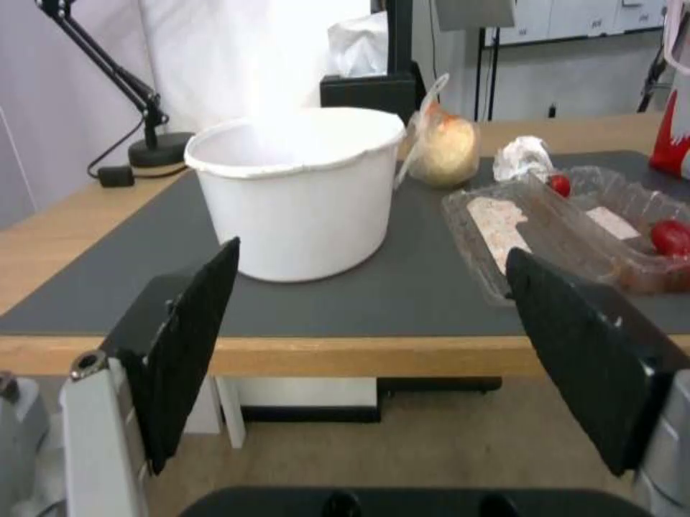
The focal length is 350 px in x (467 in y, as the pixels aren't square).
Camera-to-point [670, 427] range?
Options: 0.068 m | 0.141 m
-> 0.068 m
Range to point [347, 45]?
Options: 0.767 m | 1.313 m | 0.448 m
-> 0.767 m
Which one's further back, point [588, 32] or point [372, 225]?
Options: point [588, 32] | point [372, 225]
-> point [588, 32]
